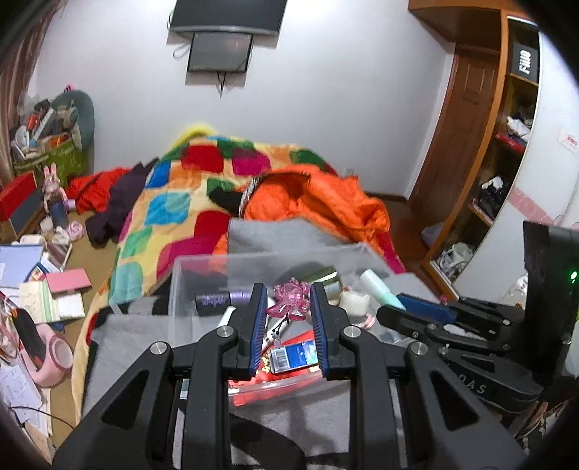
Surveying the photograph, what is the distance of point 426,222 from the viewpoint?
2.04 metres

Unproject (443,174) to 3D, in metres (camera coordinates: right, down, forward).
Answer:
(1.533, -0.592, 1.773)

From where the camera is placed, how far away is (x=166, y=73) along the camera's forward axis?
3.420ft

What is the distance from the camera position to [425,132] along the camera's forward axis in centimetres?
189.3

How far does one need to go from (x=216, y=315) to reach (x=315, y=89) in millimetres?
1697

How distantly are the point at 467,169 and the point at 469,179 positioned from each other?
756mm

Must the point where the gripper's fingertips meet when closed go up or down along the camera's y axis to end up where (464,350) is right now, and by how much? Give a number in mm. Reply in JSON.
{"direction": "down", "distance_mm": 36}

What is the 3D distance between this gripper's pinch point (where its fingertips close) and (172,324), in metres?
0.11

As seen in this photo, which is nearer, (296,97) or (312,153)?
(312,153)

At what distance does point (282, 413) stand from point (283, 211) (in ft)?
1.32

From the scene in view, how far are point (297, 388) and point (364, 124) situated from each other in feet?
6.58

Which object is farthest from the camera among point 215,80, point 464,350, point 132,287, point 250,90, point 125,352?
point 250,90

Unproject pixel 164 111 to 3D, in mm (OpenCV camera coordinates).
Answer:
(-885, -865, 1214)

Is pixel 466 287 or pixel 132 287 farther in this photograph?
pixel 466 287

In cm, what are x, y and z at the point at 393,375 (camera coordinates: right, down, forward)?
(3.9, 5.4, 6.5)

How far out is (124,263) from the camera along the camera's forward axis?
0.40 metres

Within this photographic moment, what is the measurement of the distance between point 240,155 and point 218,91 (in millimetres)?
913

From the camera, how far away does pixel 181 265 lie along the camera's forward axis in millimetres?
233

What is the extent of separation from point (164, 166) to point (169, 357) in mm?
738

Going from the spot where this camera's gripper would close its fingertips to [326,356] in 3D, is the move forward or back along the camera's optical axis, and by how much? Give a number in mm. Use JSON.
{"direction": "back", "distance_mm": 58}

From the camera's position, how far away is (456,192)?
163.6 centimetres

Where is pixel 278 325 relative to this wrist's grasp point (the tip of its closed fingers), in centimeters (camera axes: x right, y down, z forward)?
(-1.3, 7.0, 10.8)

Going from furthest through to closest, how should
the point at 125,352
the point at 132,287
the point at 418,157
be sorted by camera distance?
1. the point at 418,157
2. the point at 132,287
3. the point at 125,352

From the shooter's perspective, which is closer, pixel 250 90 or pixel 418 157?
pixel 250 90

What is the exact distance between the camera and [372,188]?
2212mm

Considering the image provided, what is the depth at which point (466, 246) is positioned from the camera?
1.29 meters

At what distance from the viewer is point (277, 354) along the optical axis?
20.3cm
